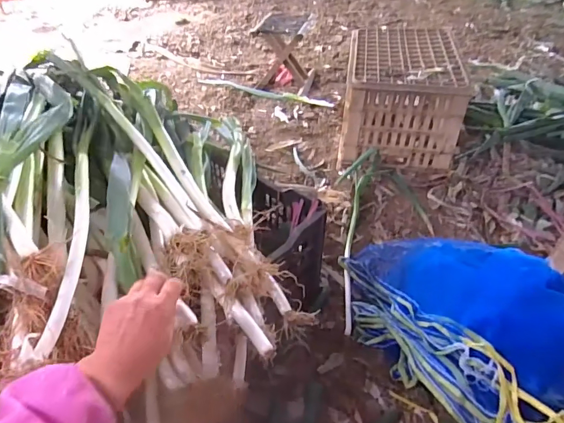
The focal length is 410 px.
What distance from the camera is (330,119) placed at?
156.4 centimetres

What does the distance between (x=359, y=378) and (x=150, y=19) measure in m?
2.48

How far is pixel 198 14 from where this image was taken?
2555 mm

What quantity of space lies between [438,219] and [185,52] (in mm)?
1583

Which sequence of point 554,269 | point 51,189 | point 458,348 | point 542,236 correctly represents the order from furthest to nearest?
point 542,236
point 554,269
point 458,348
point 51,189

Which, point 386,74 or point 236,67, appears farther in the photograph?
point 236,67

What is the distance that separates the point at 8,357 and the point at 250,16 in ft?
8.17

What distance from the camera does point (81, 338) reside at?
48.8cm

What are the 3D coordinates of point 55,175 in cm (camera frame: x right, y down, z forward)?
(-37.3, -5.9, 65.0)

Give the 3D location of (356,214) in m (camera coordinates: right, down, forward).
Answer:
(0.201, 0.007, 1.156)

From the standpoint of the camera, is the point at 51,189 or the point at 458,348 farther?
the point at 458,348

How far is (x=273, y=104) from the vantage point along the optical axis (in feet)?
5.50

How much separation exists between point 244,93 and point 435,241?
99.1 cm

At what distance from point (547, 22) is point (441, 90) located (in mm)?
1779

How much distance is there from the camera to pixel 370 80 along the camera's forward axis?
3.804ft

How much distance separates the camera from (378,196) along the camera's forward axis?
1.24 meters

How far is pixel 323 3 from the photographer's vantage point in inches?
104.36

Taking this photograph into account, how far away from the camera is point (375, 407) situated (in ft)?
2.62

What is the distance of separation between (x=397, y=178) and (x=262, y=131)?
513 mm

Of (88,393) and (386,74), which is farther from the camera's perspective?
(386,74)

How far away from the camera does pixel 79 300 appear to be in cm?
56.8

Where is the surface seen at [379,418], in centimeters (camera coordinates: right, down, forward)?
(17.4, 37.3, 78.9)

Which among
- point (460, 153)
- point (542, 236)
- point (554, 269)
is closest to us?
point (554, 269)
